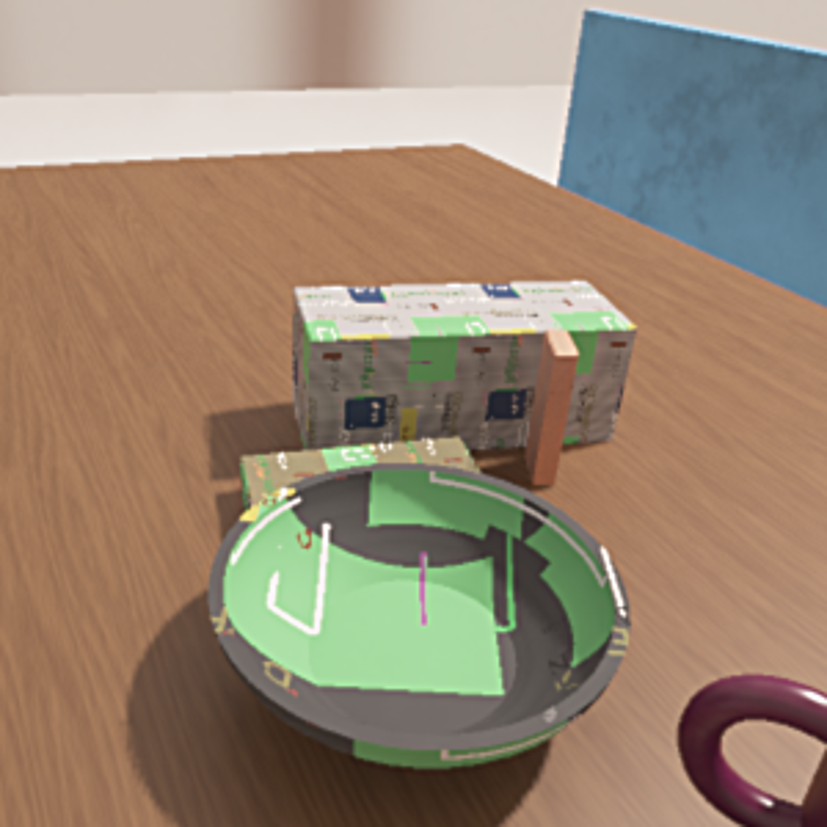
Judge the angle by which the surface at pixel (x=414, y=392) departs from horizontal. 90°
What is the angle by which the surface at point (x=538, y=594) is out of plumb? 47°
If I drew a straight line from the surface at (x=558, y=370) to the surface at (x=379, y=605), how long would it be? 11.0 cm
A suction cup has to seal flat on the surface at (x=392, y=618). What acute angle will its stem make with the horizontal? 90°
